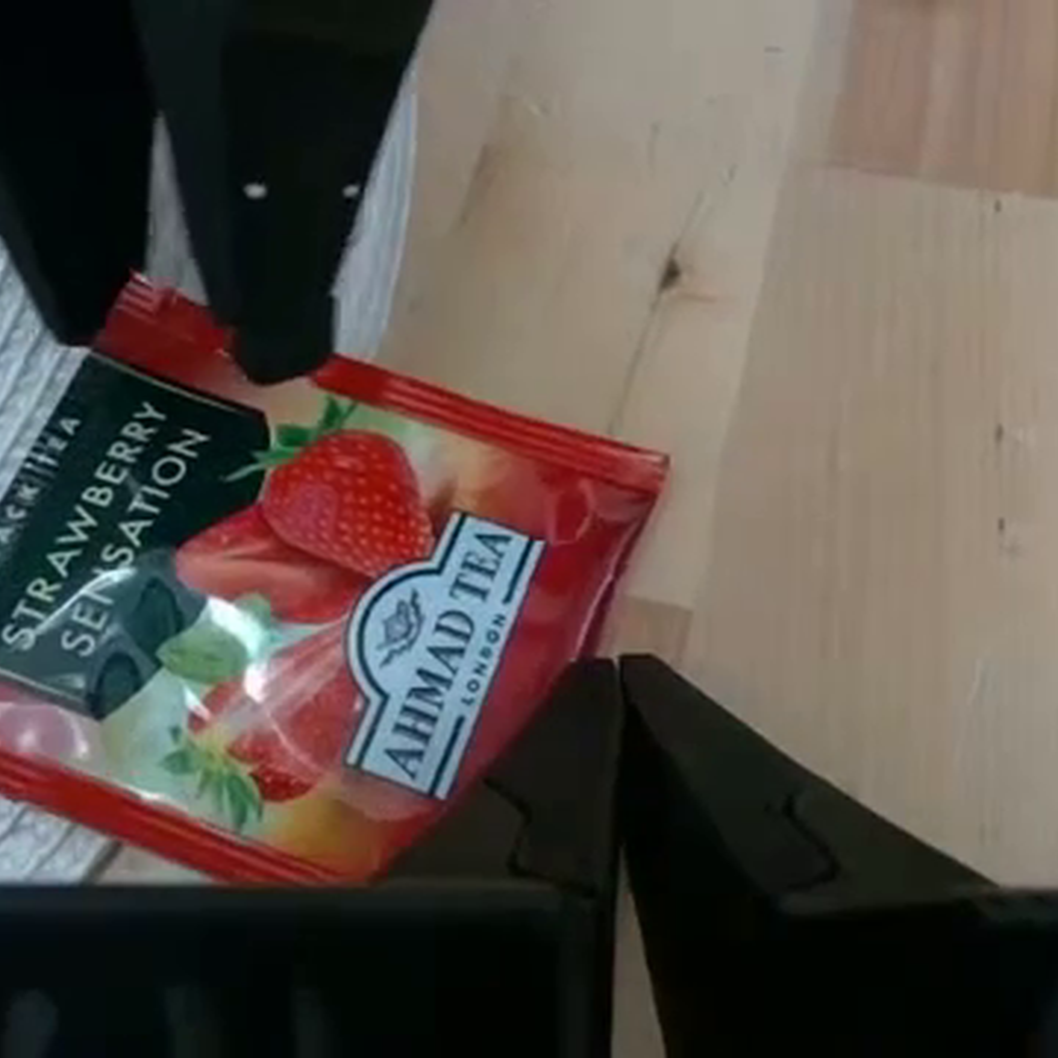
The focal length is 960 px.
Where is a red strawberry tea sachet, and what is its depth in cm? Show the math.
Pixel: (265, 615)
Edges: (159, 853), (349, 363)
Size in the image = √((349 - 159)² + (853 - 363)²) = 526 px
Real size ≈ 6.8 cm
Distance = focal length · real size / size in the image = 960 · 6.8 / 526 = 12.4 cm
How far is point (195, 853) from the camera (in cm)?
11.0
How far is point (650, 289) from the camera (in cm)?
14.0
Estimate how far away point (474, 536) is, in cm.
12.3
